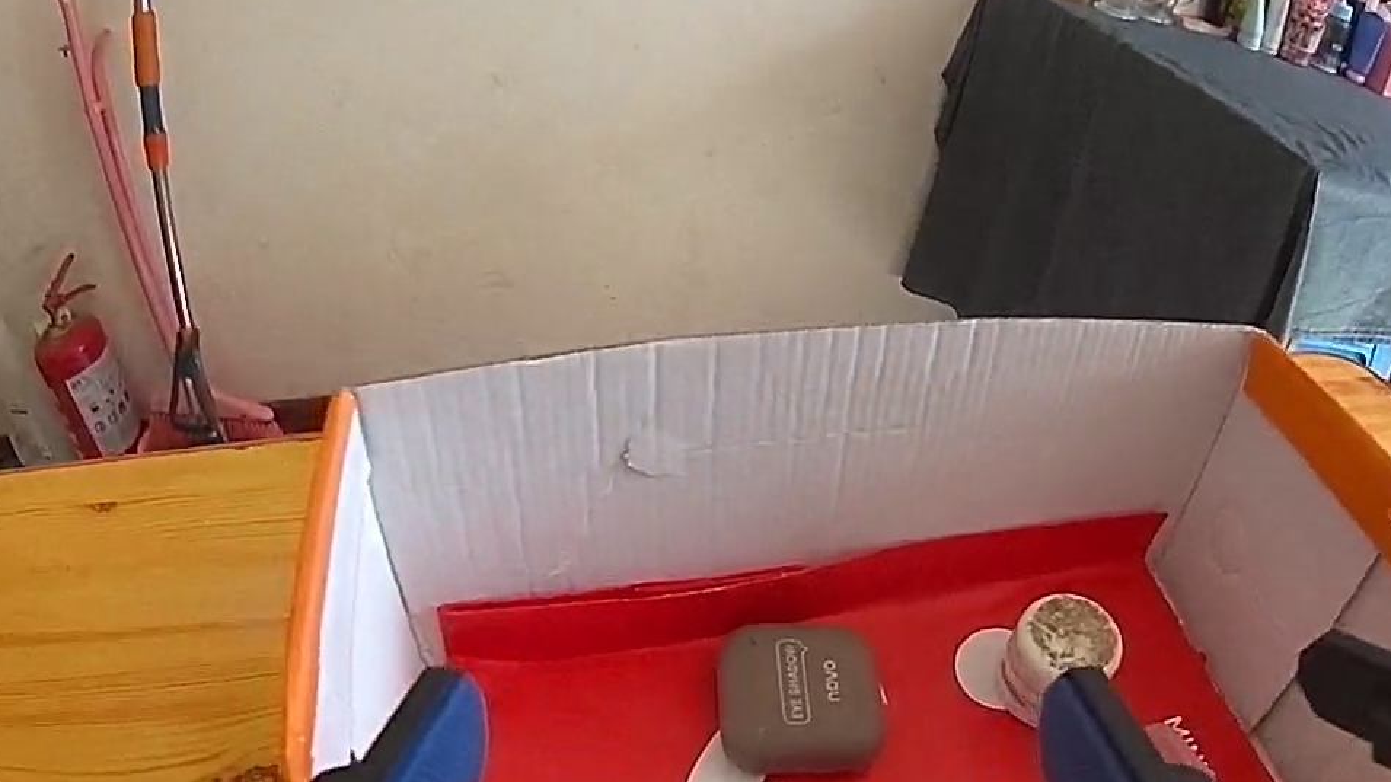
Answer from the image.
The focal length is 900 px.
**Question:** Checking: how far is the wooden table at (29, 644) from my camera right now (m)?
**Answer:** 0.249 metres.

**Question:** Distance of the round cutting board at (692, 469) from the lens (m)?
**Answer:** I can't find the round cutting board in this picture.

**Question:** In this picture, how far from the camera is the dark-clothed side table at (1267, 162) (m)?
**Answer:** 0.699 metres.

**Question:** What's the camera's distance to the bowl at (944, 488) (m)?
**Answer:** I can't answer that: there isn't a bowl in the photo.

